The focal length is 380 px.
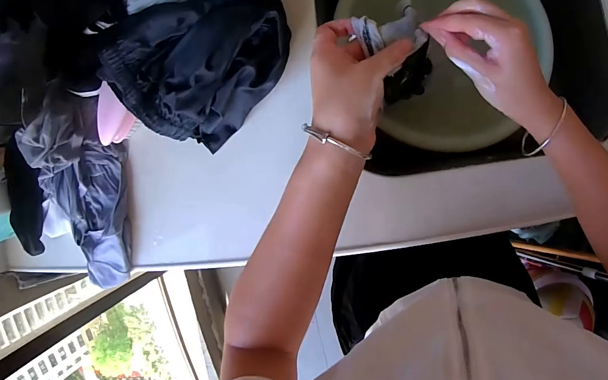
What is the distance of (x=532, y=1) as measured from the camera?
1.352 ft

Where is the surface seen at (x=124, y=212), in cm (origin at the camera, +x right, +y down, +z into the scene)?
(-24.1, 3.1, 45.5)

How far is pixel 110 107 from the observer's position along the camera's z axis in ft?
1.308

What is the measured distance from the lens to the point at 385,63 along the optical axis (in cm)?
27.8

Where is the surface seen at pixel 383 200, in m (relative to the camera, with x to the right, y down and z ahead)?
(0.086, 0.011, 0.401)

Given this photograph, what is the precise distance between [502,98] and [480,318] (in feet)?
0.589

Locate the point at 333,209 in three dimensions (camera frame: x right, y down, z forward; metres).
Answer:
(0.023, 0.015, 0.294)

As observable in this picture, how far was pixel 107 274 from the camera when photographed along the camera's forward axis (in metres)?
0.464

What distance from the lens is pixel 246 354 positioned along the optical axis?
31.2 centimetres

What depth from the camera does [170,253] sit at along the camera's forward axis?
46.0 cm

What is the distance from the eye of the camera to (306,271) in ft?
0.999

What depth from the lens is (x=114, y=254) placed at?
0.447 m

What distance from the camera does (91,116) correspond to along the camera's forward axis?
428mm
